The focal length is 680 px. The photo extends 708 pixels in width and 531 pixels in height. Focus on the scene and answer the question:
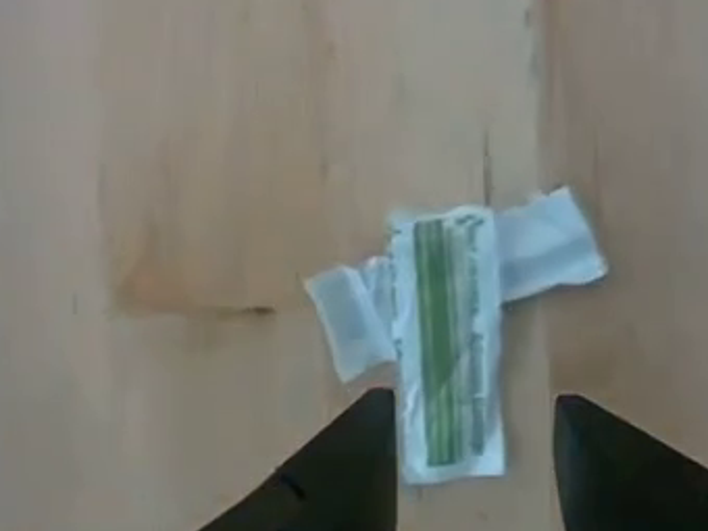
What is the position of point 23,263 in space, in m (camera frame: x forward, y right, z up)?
(0.157, -0.073, 0.000)

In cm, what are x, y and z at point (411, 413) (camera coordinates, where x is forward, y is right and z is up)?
(14.4, 1.3, -3.2)

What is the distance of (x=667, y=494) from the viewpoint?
0.221 ft

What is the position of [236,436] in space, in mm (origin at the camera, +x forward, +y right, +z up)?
(149, -25, -38)

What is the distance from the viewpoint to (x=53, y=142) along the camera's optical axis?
0.159 m

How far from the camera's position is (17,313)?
156 millimetres

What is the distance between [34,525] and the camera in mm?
150

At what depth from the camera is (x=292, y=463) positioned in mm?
78

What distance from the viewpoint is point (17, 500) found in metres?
0.151

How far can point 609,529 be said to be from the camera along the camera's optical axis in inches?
3.09

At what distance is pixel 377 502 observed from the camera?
79 millimetres

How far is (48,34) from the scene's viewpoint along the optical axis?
0.528 ft
